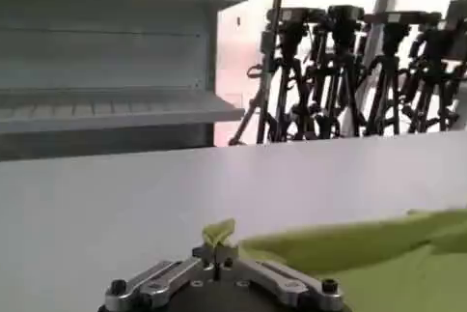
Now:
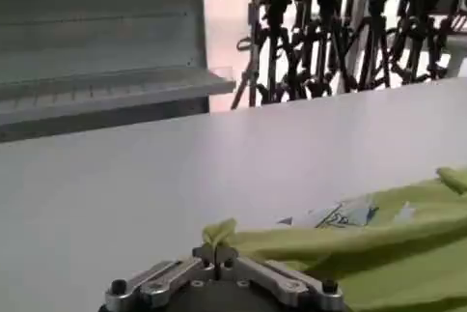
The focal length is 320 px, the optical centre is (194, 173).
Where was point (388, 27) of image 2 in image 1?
[400, 68]
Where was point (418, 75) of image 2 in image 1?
[428, 118]
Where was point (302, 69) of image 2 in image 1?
[312, 102]
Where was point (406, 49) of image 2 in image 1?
[418, 92]
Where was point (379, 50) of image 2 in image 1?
[390, 90]
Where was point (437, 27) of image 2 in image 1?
[449, 72]
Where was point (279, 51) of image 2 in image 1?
[291, 83]
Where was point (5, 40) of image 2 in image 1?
[9, 45]
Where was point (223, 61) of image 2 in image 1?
[232, 87]
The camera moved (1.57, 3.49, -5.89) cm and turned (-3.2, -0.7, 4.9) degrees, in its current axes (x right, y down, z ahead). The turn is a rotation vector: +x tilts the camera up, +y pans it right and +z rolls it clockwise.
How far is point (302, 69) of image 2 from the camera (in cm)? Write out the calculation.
Match in image 1: (312, 102)
Lens distortion: small
Without the rotation = (312, 102) rotated by (3.2, 0.7, -4.9) degrees = (311, 72)
Parallax in x = 311 - 302 = 9 px, too small to triangulate
Depth ≈ 132.8 cm
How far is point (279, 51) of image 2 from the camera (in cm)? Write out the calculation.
Match in image 1: (291, 83)
Lens distortion: small
Without the rotation = (291, 83) rotated by (3.2, 0.7, -4.9) degrees = (288, 55)
Parallax in x = 288 - 279 = 9 px, too small to triangulate
Depth ≈ 121.9 cm
